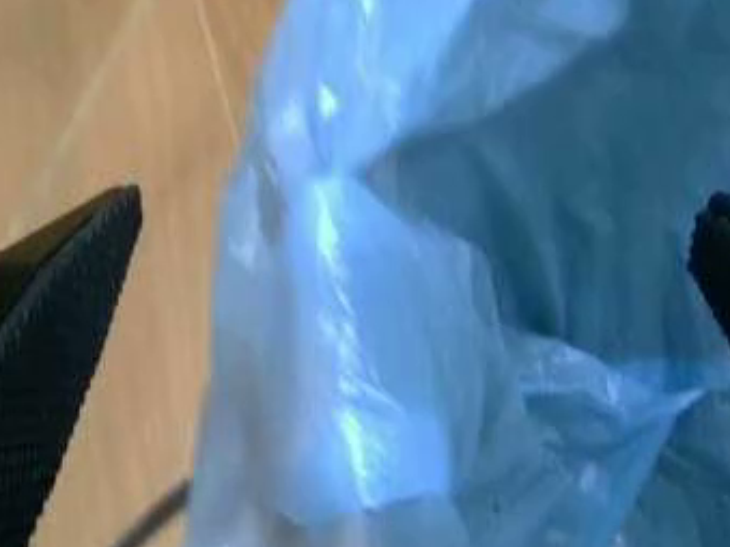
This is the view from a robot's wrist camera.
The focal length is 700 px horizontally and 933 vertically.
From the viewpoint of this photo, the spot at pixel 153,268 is 34.9 cm away.
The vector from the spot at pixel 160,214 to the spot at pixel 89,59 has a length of 8.6 cm.
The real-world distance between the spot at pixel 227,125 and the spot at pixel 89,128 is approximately 7.4 cm.
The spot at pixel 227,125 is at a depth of 37.1 cm.
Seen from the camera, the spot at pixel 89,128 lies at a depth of 36.9 cm.
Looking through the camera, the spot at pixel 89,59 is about 38.1 cm away.
